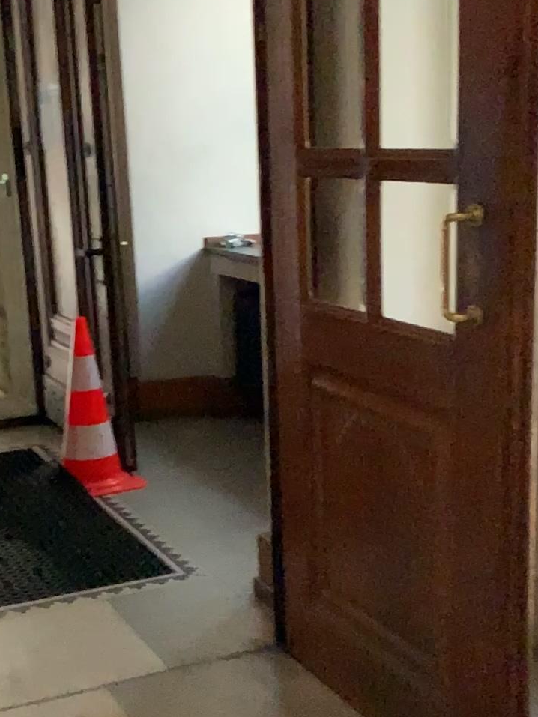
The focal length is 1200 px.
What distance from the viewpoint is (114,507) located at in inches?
193

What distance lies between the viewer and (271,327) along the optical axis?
332 centimetres

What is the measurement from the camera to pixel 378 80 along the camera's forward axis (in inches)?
128

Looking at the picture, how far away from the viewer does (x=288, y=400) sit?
3242 millimetres

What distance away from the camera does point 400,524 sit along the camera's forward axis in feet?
9.26

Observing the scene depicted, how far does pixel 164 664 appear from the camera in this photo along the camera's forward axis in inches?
135

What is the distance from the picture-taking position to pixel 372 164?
2.82 metres

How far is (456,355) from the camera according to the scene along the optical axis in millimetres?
2512

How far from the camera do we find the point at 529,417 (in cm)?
333
